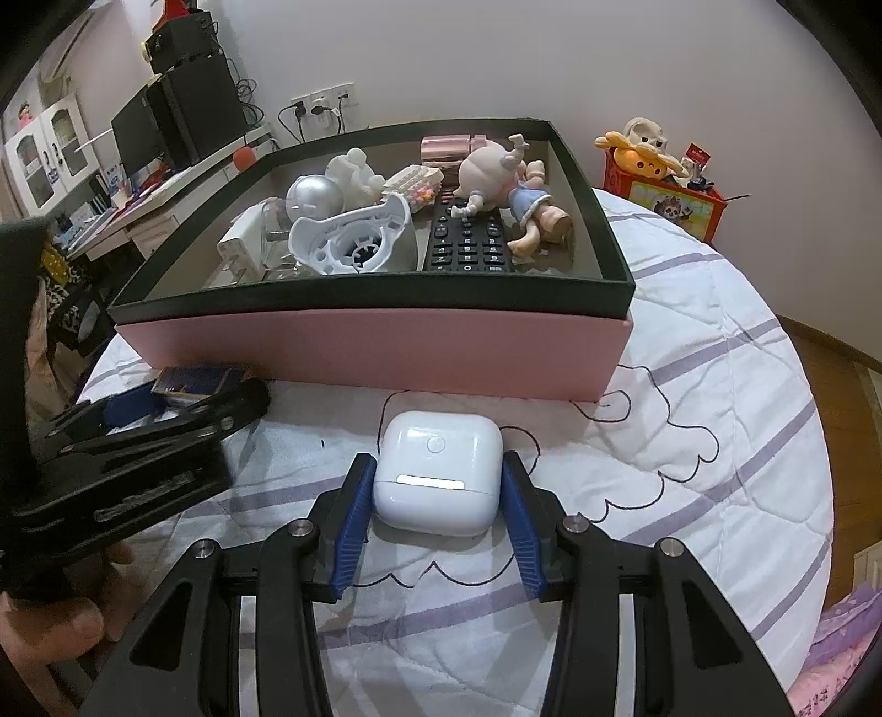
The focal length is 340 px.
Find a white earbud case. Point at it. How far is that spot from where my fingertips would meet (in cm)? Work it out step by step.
Where the fingertips would meet: at (437, 472), depth ≈ 12.9 cm
White earbud case: at (437, 471), depth ≈ 10.4 cm
Ahead = object depth - fingertip depth = 10.4 - 12.9 = -2.5 cm
Right of the fingertips ≈ 0.0 cm
Down from the fingertips ≈ -0.8 cm
Total distance = sqrt(ahead^2 + right^2 + down^2) = sqrt((-2.5)^2 + 0.0^2 + (-0.8)^2) = 2.6 cm
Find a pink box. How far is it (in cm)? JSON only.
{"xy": [375, 353], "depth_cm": 12.7}
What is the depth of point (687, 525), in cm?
9.1
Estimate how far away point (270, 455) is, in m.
0.134
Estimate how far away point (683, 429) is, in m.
0.113
